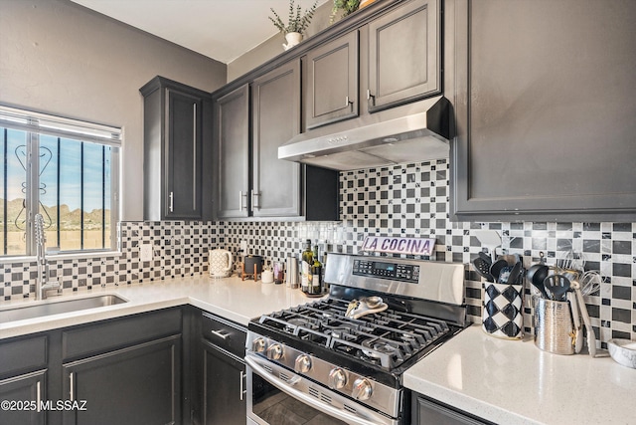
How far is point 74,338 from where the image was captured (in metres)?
1.53

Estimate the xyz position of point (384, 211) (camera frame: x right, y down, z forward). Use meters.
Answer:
(0.36, -0.01, 1.75)

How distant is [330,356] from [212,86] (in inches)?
99.4

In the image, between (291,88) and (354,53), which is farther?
(291,88)

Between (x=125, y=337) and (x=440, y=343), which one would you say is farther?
(x=125, y=337)

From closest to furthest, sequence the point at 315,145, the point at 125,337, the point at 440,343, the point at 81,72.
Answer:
1. the point at 440,343
2. the point at 315,145
3. the point at 125,337
4. the point at 81,72

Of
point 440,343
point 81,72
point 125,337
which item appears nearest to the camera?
point 440,343

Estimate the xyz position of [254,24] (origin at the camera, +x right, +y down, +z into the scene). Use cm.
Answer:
(-46, -137, 231)

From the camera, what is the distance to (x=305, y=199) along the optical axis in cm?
176

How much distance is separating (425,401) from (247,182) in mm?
1606

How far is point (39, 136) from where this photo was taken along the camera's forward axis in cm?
200

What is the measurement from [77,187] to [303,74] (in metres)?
1.72

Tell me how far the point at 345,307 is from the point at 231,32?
7.06 ft

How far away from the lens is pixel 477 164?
3.70 feet

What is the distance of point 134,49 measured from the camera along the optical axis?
2.34m

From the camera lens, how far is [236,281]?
7.74 feet

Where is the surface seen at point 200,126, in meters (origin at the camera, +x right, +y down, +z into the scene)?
(-0.89, -0.64, 2.40)

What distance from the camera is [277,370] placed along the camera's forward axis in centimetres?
127

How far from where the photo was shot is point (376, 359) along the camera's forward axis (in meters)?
1.02

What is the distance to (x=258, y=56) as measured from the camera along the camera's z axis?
102 inches

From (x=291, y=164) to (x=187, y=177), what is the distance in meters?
0.95

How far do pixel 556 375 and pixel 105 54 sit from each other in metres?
2.97

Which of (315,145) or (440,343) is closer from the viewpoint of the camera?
(440,343)
